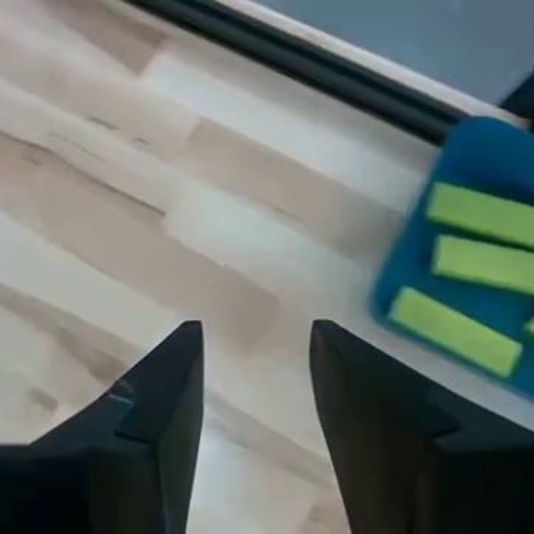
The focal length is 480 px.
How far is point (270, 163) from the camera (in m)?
0.333
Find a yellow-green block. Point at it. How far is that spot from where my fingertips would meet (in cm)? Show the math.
Where the fingertips would meet: pixel (269, 346), depth: about 10.9 cm
Yellow-green block: pixel (426, 318), depth: about 29.4 cm
Ahead = object depth - fingertip depth = 29.4 - 10.9 = 18.5 cm
Right of the fingertips: about 11.4 cm
Down from the fingertips: about 1.5 cm
Total distance = sqrt(ahead^2 + right^2 + down^2) = sqrt(18.5^2 + 11.4^2 + 1.5^2) = 21.8 cm
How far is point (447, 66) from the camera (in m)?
1.196
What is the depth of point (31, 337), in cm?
33.0
